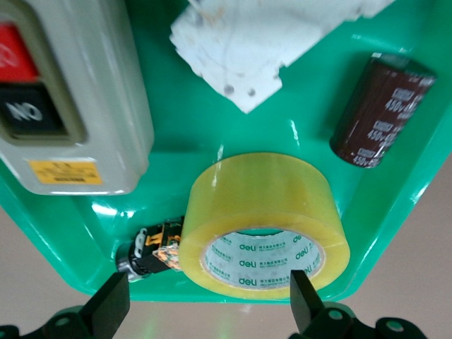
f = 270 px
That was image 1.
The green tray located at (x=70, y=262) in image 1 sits 23 cm from the camera.
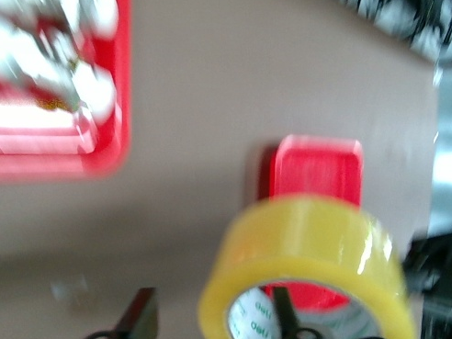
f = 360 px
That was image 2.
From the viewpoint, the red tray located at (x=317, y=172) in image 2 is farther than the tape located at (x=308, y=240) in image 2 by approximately 50 cm.
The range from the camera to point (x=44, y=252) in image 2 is 34 cm.
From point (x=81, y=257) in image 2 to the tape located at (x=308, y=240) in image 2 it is 29 cm.
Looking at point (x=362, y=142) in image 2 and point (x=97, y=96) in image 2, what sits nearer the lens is point (x=97, y=96) in image 2.
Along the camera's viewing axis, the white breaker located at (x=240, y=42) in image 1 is 10 cm out.
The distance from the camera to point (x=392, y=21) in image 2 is 80 cm.
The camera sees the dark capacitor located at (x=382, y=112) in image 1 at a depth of 13 cm.
